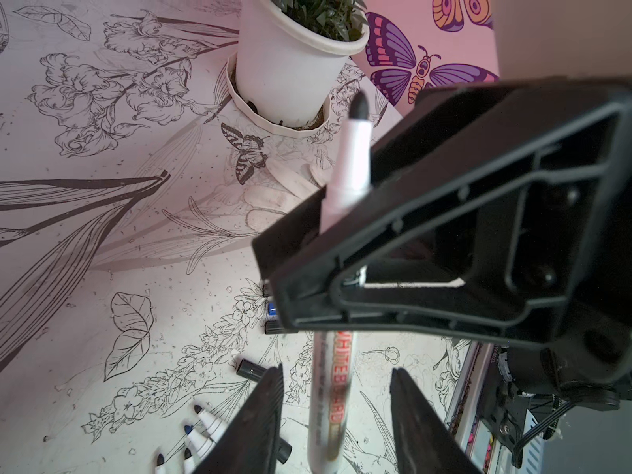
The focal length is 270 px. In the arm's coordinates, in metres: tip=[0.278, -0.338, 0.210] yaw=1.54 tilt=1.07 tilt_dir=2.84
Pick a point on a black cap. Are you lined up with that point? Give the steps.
Black cap: at (250, 371)
Spot straight below the gripper: (339, 382)
Gap right in the image ≈ -0.002 m
Gap up in the image ≈ 0.018 m
Image right, in the arm's axes = (cos(yaw), sin(yaw)) = (cos(1.54), sin(1.54)) = (0.031, 1.000)
Image up, in the arm's axes = (-sin(yaw), cos(yaw)) = (-1.000, 0.031)
Move = gap right × image right + gap up × image up = -0.002 × (0.031, 1.000) + 0.018 × (-1.000, 0.031) = (-0.018, -0.001) m
Goal = tip + move = (0.278, -0.338) + (-0.018, -0.001) = (0.260, -0.339) m
Length of the move = √((-0.018)² + (-0.001)²) = 0.018 m
Lined up (within 0.02 m)? 0.018 < 0.02, so yes
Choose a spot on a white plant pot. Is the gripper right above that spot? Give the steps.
White plant pot: at (292, 61)
Spot straight below the gripper: (339, 382)
Gap right in the image ≈ -0.021 m
Gap up in the image ≈ 0.313 m
Image right, in the arm's axes = (cos(yaw), sin(yaw)) = (cos(1.54), sin(1.54)) = (0.031, 1.000)
Image up, in the arm's axes = (-sin(yaw), cos(yaw)) = (-1.000, 0.031)
Move = gap right × image right + gap up × image up = -0.021 × (0.031, 1.000) + 0.313 × (-1.000, 0.031) = (-0.314, -0.011) m
Goal = tip + move = (0.278, -0.338) + (-0.314, -0.011) = (-0.036, -0.349) m
Length of the move = √((-0.314)² + (-0.011)²) = 0.314 m
Lined up (within 0.02 m)? 0.314 ≥ 0.02, so no
